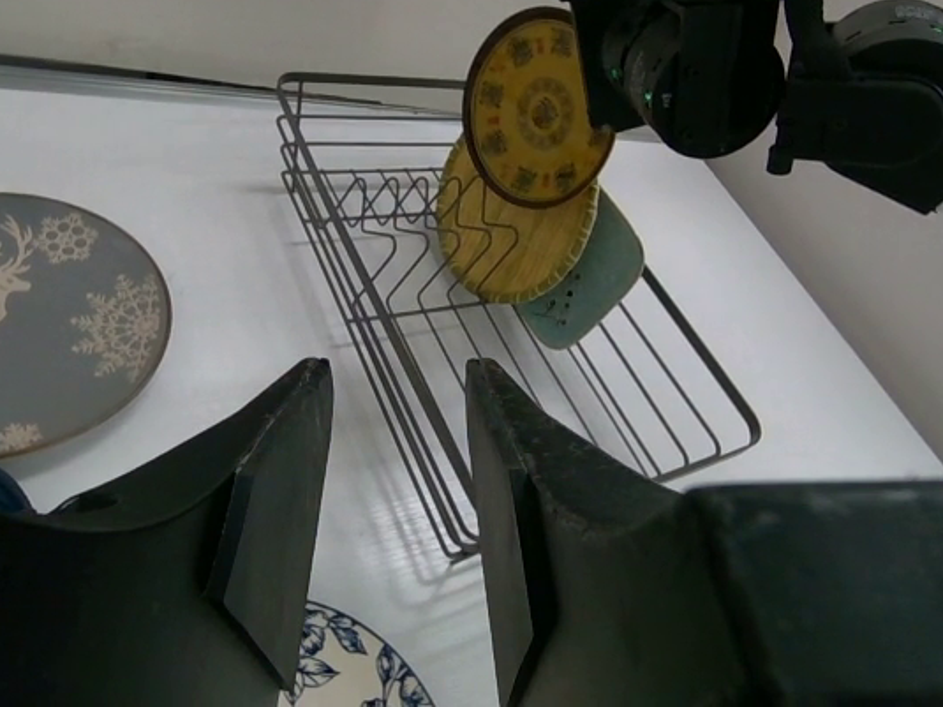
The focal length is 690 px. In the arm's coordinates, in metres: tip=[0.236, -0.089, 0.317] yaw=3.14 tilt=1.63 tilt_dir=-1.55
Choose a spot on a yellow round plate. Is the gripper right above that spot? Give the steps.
Yellow round plate: at (515, 240)
Going straight down, the gripper lands at: (216, 696)
Gap right in the picture ≈ 0.169 m
Gap up in the picture ≈ 0.331 m
Picture right, in the arm's axes = (cos(yaw), sin(yaw)) = (cos(3.14), sin(3.14)) = (-1.000, 0.002)
Picture up, in the arm's axes = (-sin(yaw), cos(yaw)) = (-0.002, -1.000)
Move = gap right × picture right + gap up × picture up = 0.169 × (-1.000, 0.002) + 0.331 × (-0.002, -1.000) = (-0.170, -0.331) m
Goal = tip + move = (0.236, -0.089) + (-0.170, -0.331) = (0.066, -0.420) m
Length of the move = √((-0.170)² + (-0.331)²) = 0.372 m
Lined up (within 0.02 m)? 0.372 ≥ 0.02, so no
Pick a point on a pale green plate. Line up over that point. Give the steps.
Pale green plate: at (586, 281)
Going straight down, the gripper lands at: (216, 696)
Gap right in the picture ≈ 0.220 m
Gap up in the picture ≈ 0.286 m
Picture right, in the arm's axes = (cos(yaw), sin(yaw)) = (cos(3.14), sin(3.14)) = (-1.000, 0.002)
Picture up, in the arm's axes = (-sin(yaw), cos(yaw)) = (-0.002, -1.000)
Move = gap right × picture right + gap up × picture up = 0.220 × (-1.000, 0.002) + 0.286 × (-0.002, -1.000) = (-0.221, -0.286) m
Goal = tip + move = (0.236, -0.089) + (-0.221, -0.286) = (0.015, -0.375) m
Length of the move = √((-0.221)² + (-0.286)²) = 0.361 m
Lined up to begin with (within 0.02 m)? 0.361 ≥ 0.02, so no
